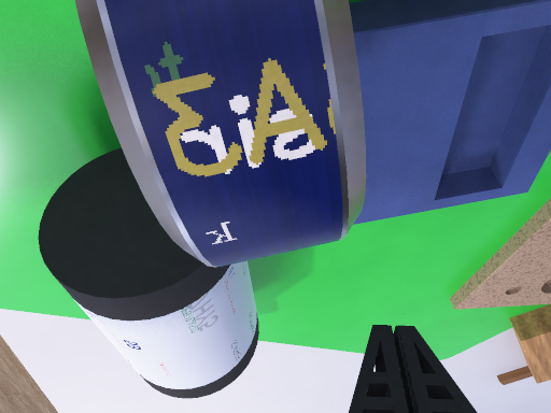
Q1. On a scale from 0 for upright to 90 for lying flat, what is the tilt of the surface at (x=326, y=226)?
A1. 79 degrees.

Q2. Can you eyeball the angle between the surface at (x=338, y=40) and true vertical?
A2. 37 degrees.

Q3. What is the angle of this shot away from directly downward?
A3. 52 degrees.

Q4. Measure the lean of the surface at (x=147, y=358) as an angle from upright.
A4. 72 degrees.

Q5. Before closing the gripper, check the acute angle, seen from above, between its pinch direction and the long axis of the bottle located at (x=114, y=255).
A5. 88 degrees.

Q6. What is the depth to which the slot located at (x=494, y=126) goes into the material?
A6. 13 millimeters.

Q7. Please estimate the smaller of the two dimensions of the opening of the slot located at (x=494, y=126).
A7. 30 millimeters.

